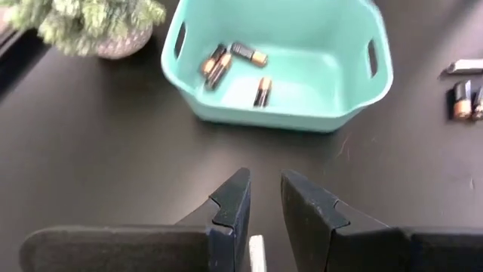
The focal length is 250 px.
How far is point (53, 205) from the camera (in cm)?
23.4
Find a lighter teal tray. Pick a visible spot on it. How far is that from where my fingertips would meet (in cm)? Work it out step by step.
Where the fingertips would meet: at (266, 181), depth ≈ 11.0 cm
Lighter teal tray: at (314, 34), depth ≈ 28.4 cm
Ahead = object depth - fingertip depth = 28.4 - 11.0 = 17.4 cm
Right of the fingertips ≈ 7.2 cm
Down from the fingertips ≈ -14.0 cm
Total distance = √(ahead² + right² + down²) = √(17.4² + 7.2² + (-14.0)²) = 23.5 cm
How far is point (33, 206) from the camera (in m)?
0.232
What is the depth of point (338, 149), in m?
0.266
